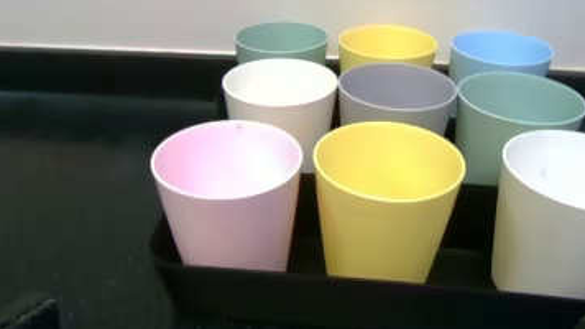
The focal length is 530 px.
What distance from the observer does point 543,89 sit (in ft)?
1.297

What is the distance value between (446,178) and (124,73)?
0.396 metres

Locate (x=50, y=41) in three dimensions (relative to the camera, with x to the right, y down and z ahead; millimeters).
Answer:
(-273, -138, 597)

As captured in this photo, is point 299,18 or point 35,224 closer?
point 35,224

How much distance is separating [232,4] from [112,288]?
0.335m

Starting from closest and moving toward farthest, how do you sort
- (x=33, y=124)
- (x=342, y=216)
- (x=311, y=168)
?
(x=342, y=216)
(x=311, y=168)
(x=33, y=124)

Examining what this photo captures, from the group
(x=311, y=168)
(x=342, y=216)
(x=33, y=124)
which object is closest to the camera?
(x=342, y=216)

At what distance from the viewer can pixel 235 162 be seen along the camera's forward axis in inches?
13.17

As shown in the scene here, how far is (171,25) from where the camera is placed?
57.5 cm

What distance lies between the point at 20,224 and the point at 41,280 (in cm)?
7.1

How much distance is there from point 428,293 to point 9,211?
1.047ft

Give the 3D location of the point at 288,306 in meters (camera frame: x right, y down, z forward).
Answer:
(-0.002, 0.080, 0.298)

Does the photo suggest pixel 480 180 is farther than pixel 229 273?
Yes

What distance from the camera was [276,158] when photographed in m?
0.325

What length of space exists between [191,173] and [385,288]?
0.433ft

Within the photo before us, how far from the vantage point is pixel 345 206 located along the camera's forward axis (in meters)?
0.279

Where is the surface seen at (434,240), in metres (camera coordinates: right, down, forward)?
(0.080, 0.043, 0.298)

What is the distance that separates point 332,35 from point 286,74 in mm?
178

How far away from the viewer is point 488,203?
0.351 meters

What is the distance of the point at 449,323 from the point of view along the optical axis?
290mm

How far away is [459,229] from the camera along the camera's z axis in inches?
14.27

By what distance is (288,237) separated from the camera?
0.309 meters

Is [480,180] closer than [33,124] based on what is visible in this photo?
Yes
